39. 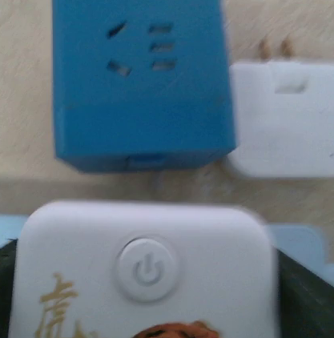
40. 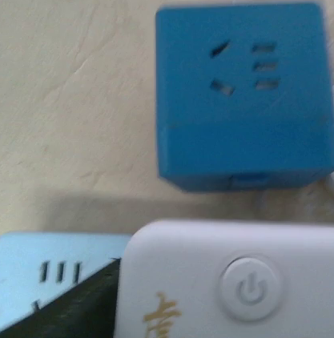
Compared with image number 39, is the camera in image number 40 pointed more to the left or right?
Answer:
left
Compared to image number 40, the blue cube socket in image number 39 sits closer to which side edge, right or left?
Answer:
left
